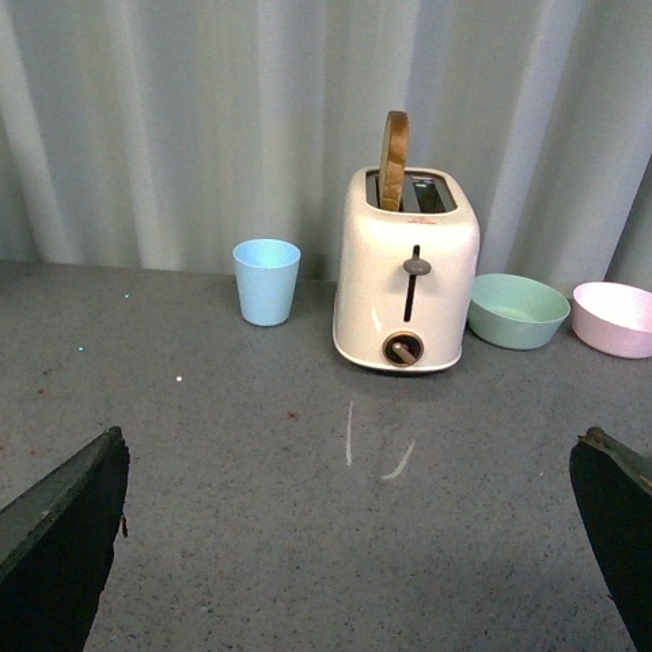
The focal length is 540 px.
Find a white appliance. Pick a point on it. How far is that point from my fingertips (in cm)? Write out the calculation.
Where the fingertips would meet: at (347, 448), depth ~ 10.2 cm
White appliance: at (406, 264), depth ~ 47.0 cm
Forward = object depth - fingertip depth = 47.0 - 10.2 = 36.8 cm
Right of the fingertips ~ 8.4 cm
Down from the fingertips ~ -8.2 cm
Distance = sqrt(forward**2 + right**2 + down**2) = sqrt(36.8**2 + 8.4**2 + (-8.2)**2) = 38.6 cm
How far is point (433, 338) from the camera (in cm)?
52.8
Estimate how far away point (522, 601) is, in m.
0.35
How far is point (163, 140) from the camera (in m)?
0.67
